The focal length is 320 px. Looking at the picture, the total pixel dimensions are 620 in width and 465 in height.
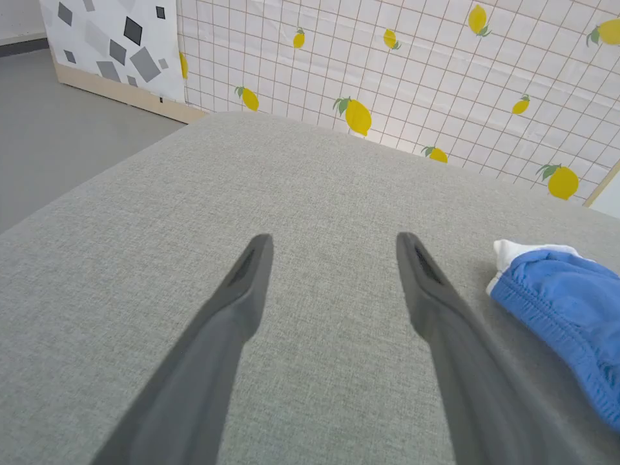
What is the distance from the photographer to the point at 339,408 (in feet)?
0.523

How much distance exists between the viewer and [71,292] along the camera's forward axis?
192 millimetres

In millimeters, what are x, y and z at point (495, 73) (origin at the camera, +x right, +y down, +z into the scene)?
(441, -378, 712)

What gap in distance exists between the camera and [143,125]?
1.055m

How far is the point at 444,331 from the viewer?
7.2cm

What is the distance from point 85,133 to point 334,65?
79.1 cm

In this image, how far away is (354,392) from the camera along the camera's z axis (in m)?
0.165

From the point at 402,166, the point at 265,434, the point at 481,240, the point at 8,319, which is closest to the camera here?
the point at 265,434

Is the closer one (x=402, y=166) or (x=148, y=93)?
(x=402, y=166)

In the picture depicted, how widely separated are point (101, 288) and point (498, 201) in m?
0.369

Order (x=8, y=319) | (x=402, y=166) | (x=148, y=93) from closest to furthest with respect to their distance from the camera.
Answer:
(x=8, y=319) < (x=402, y=166) < (x=148, y=93)

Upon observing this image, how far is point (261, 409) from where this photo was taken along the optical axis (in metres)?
0.156

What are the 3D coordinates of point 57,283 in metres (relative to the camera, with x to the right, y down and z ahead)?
(-0.155, 0.032, 0.196)

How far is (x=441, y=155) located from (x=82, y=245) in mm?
857

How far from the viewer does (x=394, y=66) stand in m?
0.772

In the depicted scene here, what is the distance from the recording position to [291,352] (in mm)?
176

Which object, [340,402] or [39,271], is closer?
[340,402]

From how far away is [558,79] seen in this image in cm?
67.5

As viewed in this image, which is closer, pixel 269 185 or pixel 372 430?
pixel 372 430

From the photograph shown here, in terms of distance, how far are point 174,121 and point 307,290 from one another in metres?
1.092

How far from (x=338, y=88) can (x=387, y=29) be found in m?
0.187

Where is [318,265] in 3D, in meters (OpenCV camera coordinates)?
(0.006, 0.023, 0.225)

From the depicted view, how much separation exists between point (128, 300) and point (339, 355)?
128 millimetres
